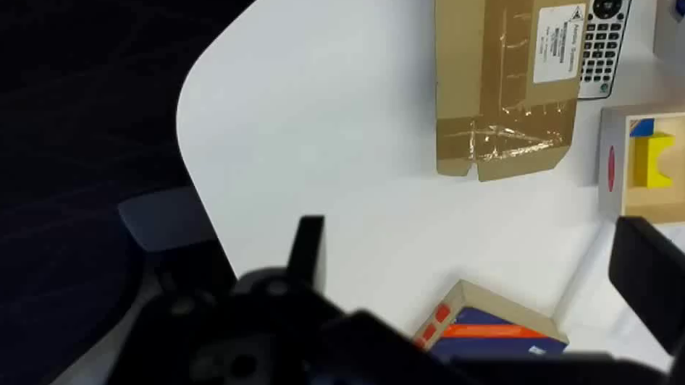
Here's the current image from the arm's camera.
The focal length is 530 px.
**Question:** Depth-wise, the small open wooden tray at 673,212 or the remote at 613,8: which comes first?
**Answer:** remote

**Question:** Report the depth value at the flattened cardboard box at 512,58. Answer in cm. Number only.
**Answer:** 52.6

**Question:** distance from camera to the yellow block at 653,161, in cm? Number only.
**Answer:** 60.0

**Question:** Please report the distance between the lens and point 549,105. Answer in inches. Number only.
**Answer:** 21.9

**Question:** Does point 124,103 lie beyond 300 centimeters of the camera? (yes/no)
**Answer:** No

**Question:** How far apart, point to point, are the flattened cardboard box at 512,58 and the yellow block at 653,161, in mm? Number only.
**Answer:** 226

